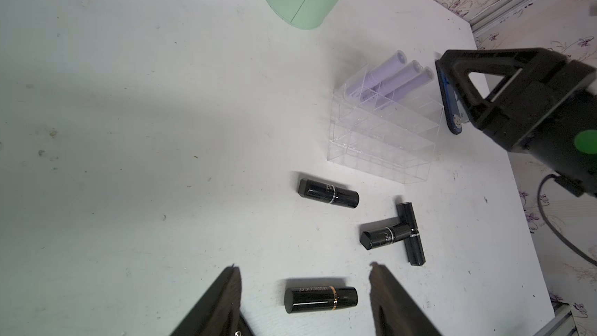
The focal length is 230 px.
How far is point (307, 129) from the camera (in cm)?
29.4
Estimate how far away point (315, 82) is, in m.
0.321
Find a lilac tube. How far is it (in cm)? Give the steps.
Location: (395, 63)
Edges: (349, 95), (405, 55)
Span in the image = sqrt((405 - 349)^2 + (95 - 55)^2) = 69 px
True span ≈ 7.7 cm
Depth = focal length * true span / span in the image = 230 * 7.7 / 69 = 25.7 cm
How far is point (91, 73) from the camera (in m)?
0.197
